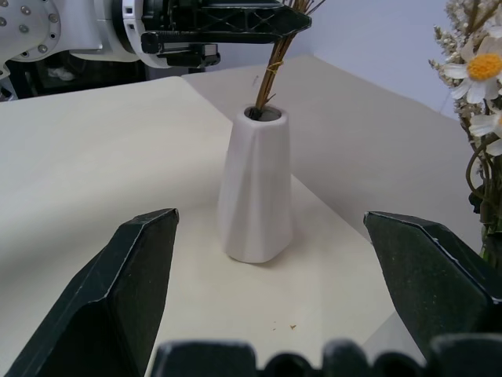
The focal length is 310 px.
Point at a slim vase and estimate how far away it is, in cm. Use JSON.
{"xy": [255, 224], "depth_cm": 28.0}
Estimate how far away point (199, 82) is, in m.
0.710
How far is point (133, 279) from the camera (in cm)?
6.6
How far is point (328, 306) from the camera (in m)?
0.291
